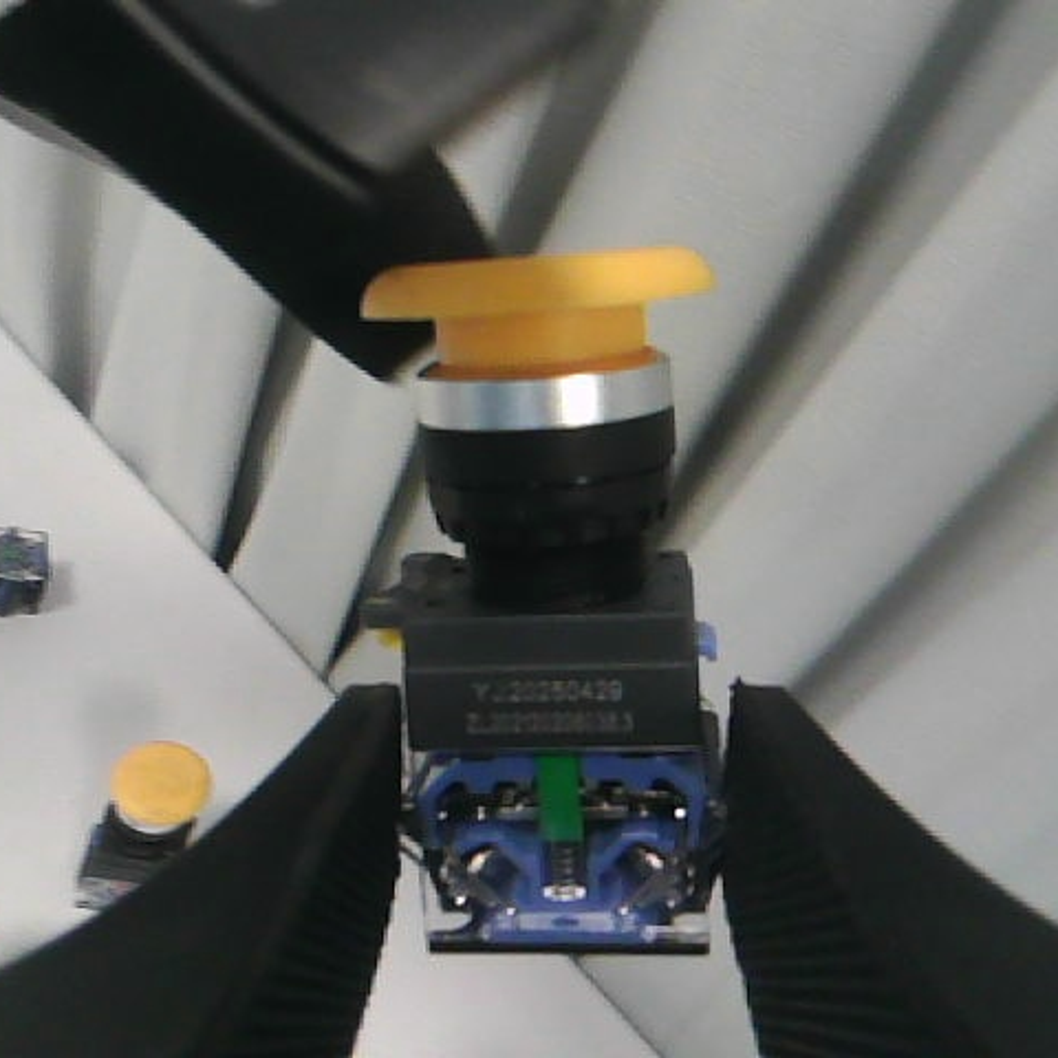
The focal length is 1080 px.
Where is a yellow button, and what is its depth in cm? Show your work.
Position in the image: (159, 776)
Endpoints: (160, 741), (160, 825)
Apparent span = 825 - 741 = 84 px
Actual span ≈ 3.4 cm
Distance from the camera = focal length * actual span / apparent span = 1080 * 3.4 / 84 = 43.7 cm
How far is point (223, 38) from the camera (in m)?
0.121
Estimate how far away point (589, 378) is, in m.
0.106
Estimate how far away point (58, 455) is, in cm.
64.8
